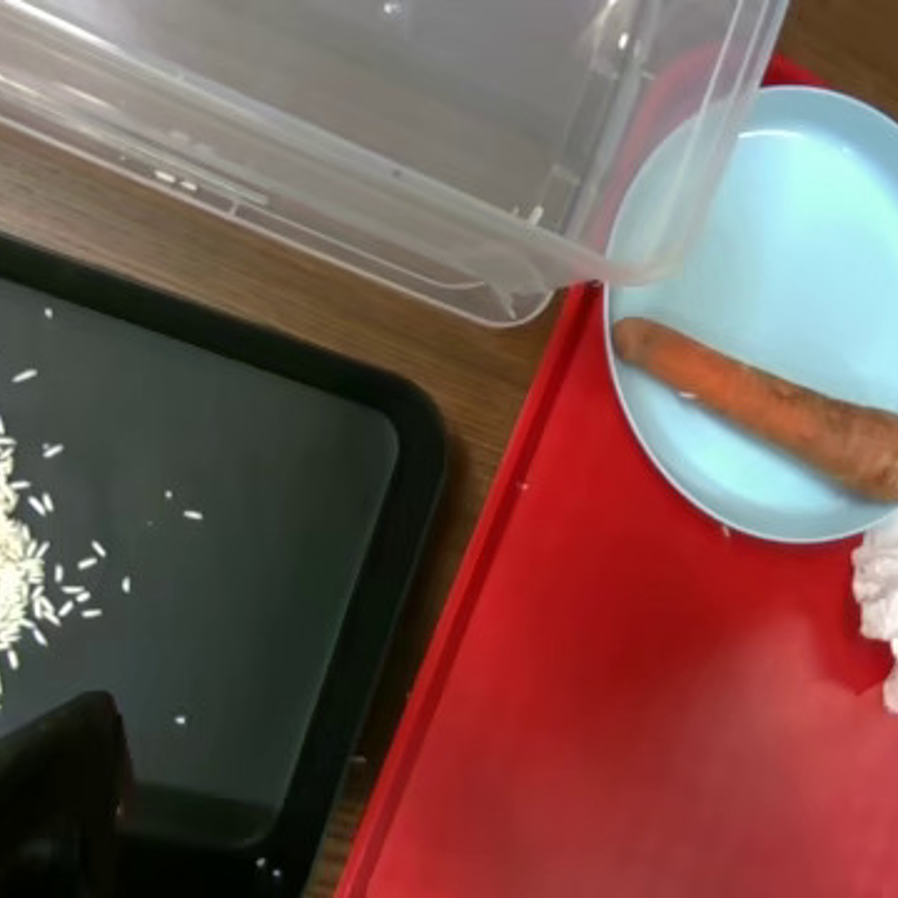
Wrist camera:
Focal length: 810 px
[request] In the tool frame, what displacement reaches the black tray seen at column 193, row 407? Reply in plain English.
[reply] Measured from the fingertips in the gripper frame, the black tray seen at column 193, row 407 lies 114 mm to the left, 37 mm down and 185 mm forward.
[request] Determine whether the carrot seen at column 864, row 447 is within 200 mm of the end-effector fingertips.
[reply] No.
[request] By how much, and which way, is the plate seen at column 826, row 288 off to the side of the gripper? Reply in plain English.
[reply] Compared with the fingertips, the plate sits off to the side by 131 mm to the right.
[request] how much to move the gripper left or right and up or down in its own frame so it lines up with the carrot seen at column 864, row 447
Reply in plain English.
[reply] To line the gripper up with the carrot seen at column 864, row 447 in its own frame, it should move 134 mm to the right and 67 mm down.
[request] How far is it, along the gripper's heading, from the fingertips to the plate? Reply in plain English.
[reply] Along where the gripper points, the separation between its tips and the plate is 275 mm.
